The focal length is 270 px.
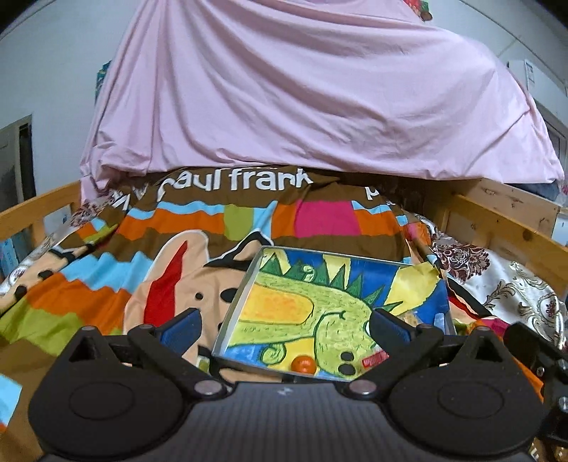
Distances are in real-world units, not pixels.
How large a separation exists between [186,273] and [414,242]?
494 millimetres

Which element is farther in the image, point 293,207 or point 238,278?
point 293,207

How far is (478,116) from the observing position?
50.9 centimetres

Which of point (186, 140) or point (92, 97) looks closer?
point (186, 140)

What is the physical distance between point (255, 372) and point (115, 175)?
2.251 feet

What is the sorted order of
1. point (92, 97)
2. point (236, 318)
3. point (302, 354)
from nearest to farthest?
1. point (302, 354)
2. point (236, 318)
3. point (92, 97)

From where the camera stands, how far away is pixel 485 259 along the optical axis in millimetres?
432

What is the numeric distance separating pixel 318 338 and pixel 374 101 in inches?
22.12

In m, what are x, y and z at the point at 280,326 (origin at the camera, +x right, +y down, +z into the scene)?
(-0.009, 0.124, 0.400)

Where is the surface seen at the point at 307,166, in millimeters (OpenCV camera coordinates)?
(55, -204, 643)

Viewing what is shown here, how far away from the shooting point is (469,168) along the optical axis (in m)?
0.548

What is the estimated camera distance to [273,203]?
557 millimetres

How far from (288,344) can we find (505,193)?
60.9cm

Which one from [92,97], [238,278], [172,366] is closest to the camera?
[172,366]

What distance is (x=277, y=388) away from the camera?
60mm

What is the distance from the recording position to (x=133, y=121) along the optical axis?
64.8 cm

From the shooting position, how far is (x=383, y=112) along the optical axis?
0.559 metres

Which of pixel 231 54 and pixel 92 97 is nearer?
pixel 231 54

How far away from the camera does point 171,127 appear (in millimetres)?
694

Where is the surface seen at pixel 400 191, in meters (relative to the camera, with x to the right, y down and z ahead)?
(0.401, -0.197, 0.849)

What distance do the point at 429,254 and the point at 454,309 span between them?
0.153 metres

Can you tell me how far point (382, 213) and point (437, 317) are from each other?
0.944 ft

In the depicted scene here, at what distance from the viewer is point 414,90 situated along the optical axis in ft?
1.744
